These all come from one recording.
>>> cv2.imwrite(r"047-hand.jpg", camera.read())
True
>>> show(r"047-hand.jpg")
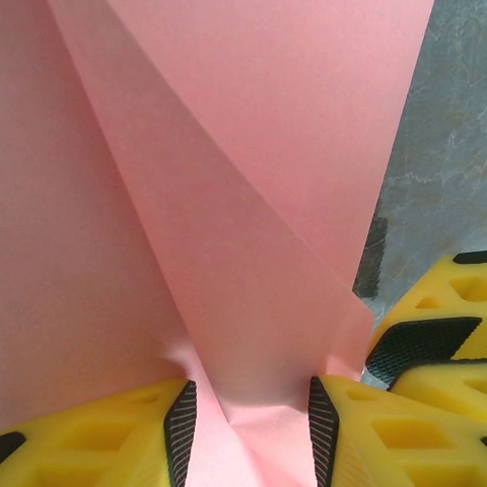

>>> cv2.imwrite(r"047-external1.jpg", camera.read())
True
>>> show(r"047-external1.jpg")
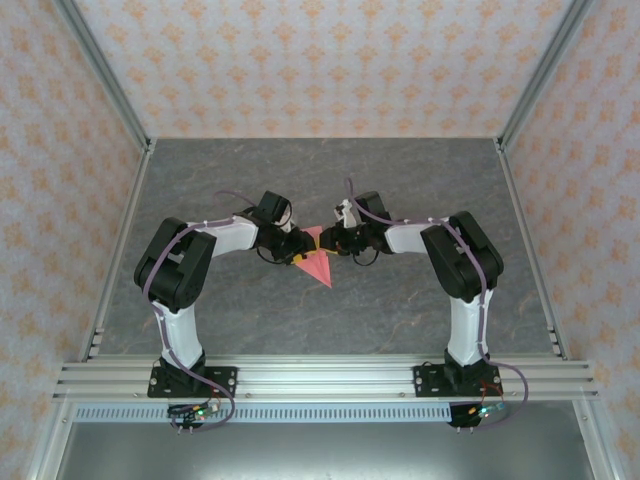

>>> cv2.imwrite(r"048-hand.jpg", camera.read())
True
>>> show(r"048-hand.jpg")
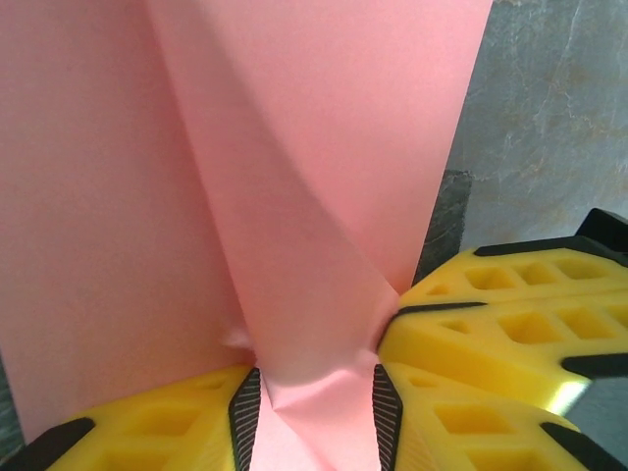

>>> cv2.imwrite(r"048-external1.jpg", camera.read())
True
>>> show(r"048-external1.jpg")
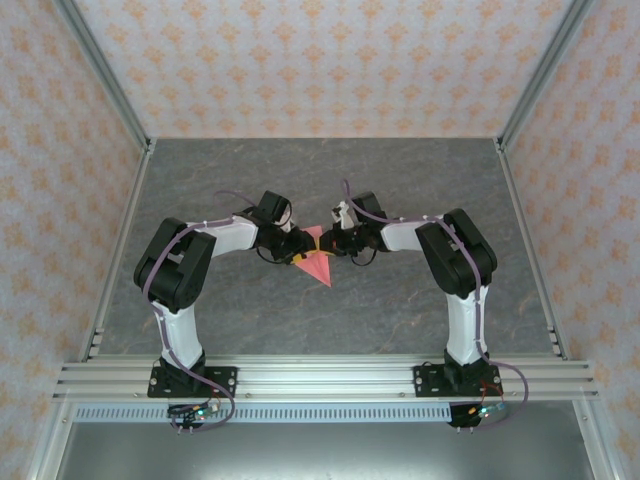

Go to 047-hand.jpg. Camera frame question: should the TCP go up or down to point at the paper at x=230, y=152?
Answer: up
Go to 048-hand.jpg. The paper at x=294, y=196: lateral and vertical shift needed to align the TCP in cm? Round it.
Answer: 0 to the left / 5 up
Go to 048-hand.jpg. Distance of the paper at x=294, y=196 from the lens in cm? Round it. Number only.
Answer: 8
